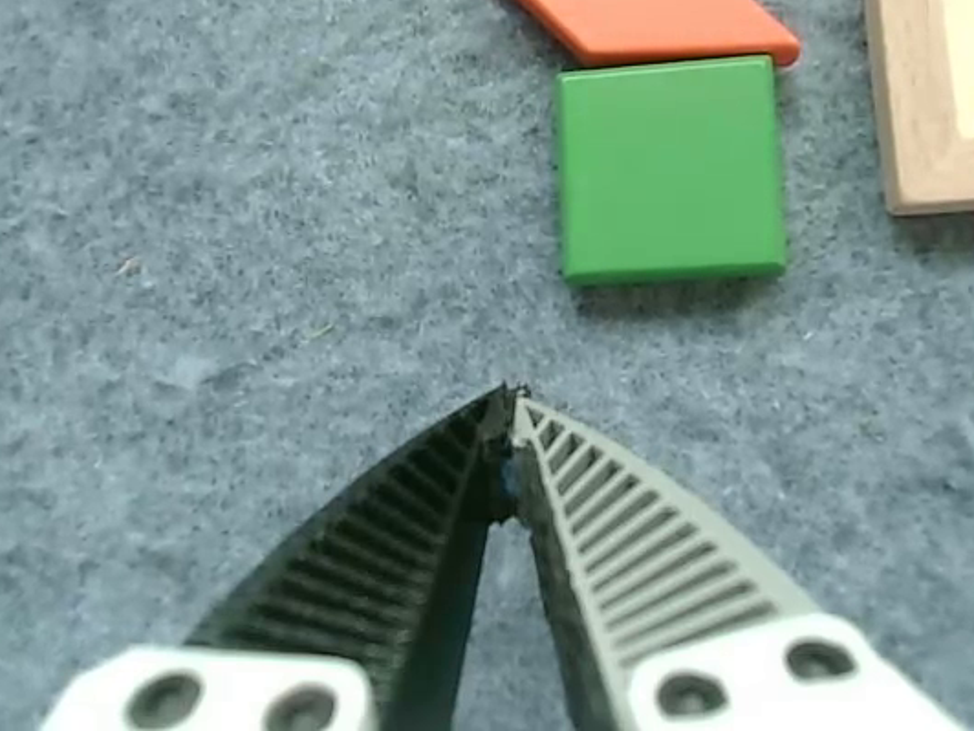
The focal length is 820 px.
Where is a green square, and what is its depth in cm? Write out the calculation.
Pixel: (670, 158)
Edges: (561, 176), (780, 164)
Size in the image = sqrt((780 - 561)^2 + (176 - 164)^2) = 219 px
Actual size ≈ 3.4 cm
Depth = focal length * actual size / size in the image = 820 * 3.4 / 219 = 12.7 cm
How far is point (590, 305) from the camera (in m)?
0.139
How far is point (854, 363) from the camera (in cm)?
13.2
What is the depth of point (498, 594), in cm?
13.6
